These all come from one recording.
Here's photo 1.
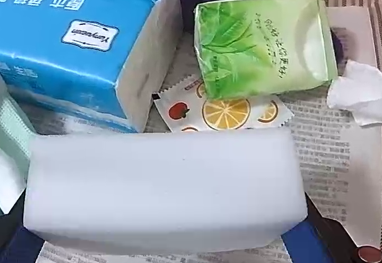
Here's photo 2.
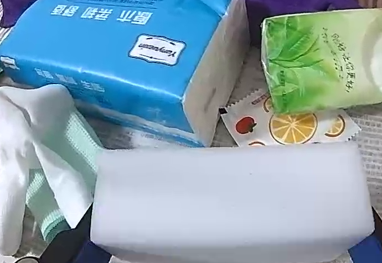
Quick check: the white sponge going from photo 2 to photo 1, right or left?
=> Left.
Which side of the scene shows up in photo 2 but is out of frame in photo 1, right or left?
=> Left.
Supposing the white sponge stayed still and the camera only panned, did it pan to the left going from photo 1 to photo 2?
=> Yes.
